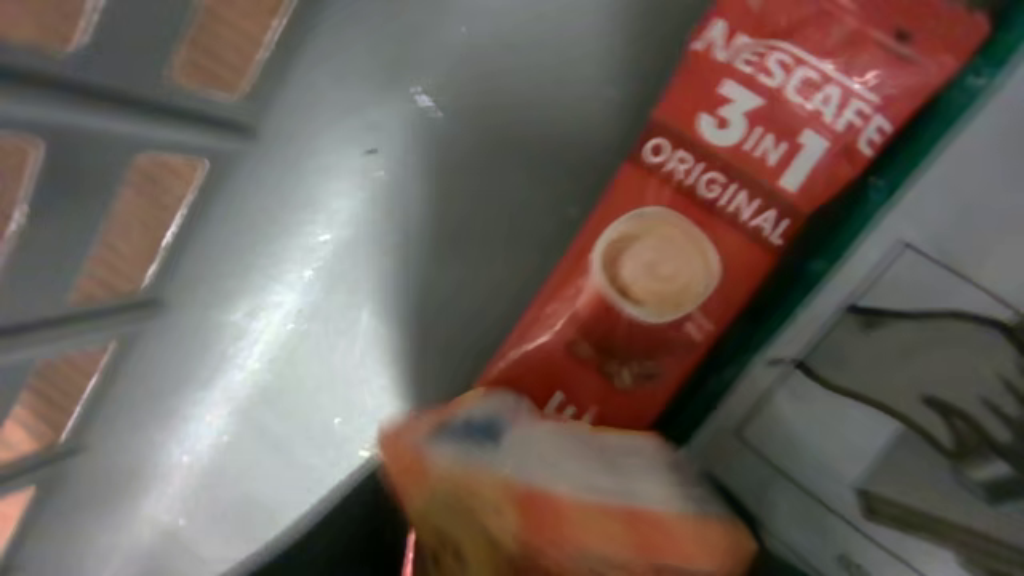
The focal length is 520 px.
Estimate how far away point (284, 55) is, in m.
0.094
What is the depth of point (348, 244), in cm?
10.1
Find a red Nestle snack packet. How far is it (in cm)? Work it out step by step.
Location: (805, 77)
Opposite edges: (648, 127), (785, 246)
Size in pixels = sqrt((785 - 648)^2 + (246 - 127)^2) = 181 px
Actual size: about 2.5 cm
Distance from the camera = focal length * actual size / size in pixels = 520 * 2.5 / 181 = 7.2 cm
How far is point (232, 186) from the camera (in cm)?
10.1
